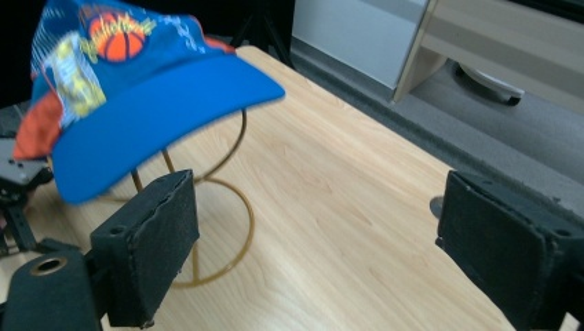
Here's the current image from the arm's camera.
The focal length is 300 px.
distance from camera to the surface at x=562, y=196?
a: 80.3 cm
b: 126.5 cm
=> b: 126.5 cm
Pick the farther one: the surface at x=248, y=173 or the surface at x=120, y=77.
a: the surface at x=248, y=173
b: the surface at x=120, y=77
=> a: the surface at x=248, y=173
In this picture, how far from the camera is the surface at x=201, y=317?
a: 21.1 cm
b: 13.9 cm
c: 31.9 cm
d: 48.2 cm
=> c: 31.9 cm
